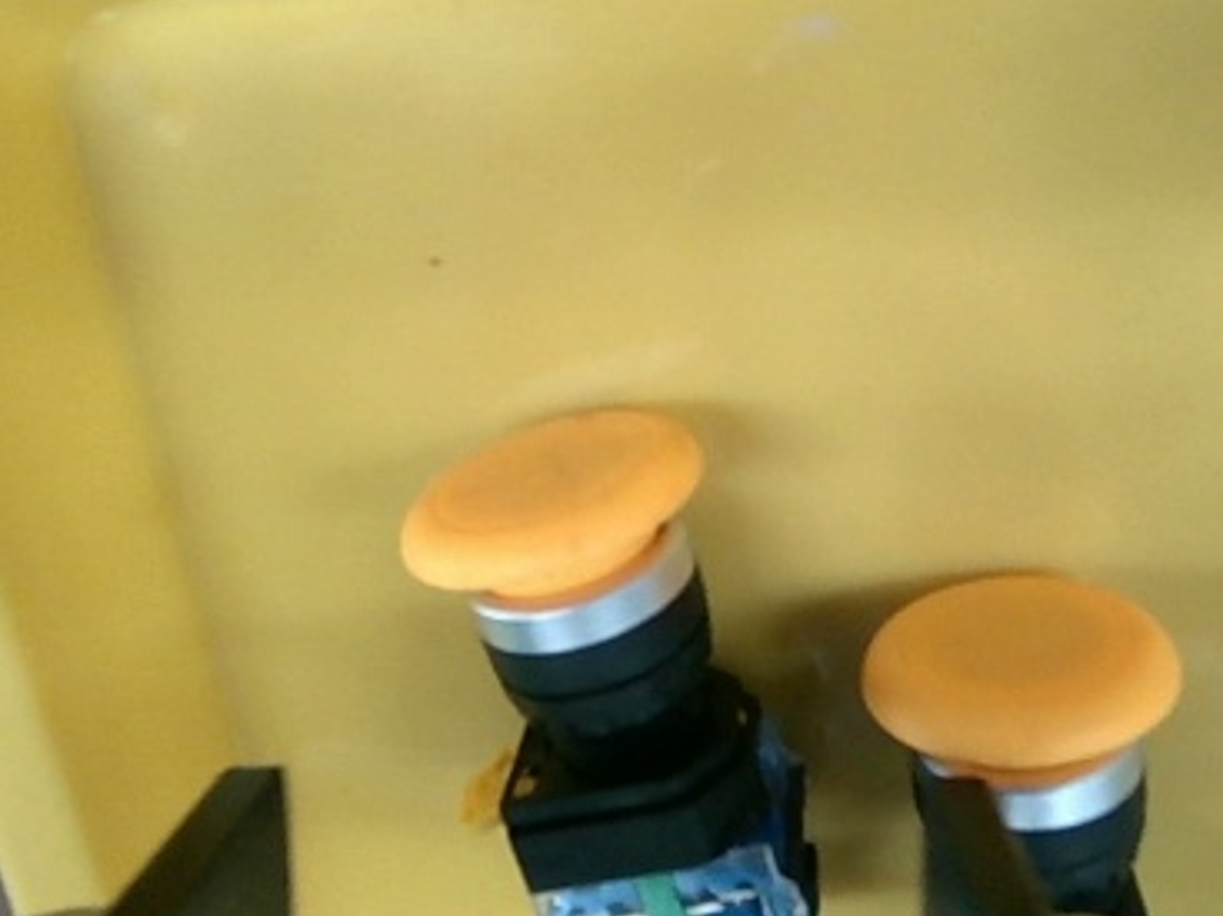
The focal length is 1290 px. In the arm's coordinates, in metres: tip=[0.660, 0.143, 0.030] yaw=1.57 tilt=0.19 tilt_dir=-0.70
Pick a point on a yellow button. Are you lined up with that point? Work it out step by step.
Yellow button: pixel (628, 711)
Going straight down, the gripper lands at: (616, 820)
Offset right in the picture ≈ 0.002 m
Offset up in the picture ≈ 0.015 m
Picture right, in the arm's axes = (cos(yaw), sin(yaw)) = (cos(1.57), sin(1.57)) = (0.001, 1.000)
Picture up, in the arm's axes = (-sin(yaw), cos(yaw)) = (-1.000, 0.001)
Move = offset right × picture right + offset up × picture up = 0.002 × (0.001, 1.000) + 0.015 × (-1.000, 0.001) = (-0.015, 0.002) m
New position = tip + move = (0.660, 0.143) + (-0.015, 0.002) = (0.645, 0.145) m
Length of the move = √((-0.015)² + 0.002²) = 0.015 m
Lined up (within 0.02 m)? 0.015 < 0.02, so yes
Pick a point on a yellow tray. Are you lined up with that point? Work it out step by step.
Yellow tray: pixel (1128, 48)
Going straight down, the gripper lands at: (616, 820)
Offset right in the picture ≈ 0.062 m
Offset up in the picture ≈ 0.094 m
Picture right, in the arm's axes = (cos(yaw), sin(yaw)) = (cos(1.57), sin(1.57)) = (0.001, 1.000)
Picture up, in the arm's axes = (-sin(yaw), cos(yaw)) = (-1.000, 0.001)
Move = offset right × picture right + offset up × picture up = 0.062 × (0.001, 1.000) + 0.094 × (-1.000, 0.001) = (-0.094, 0.062) m
New position = tip + move = (0.660, 0.143) + (-0.094, 0.062) = (0.566, 0.205) m
Length of the move = √((-0.094)² + 0.062²) = 0.113 m
Lined up (within 0.02 m)? 0.113 ≥ 0.02, so no
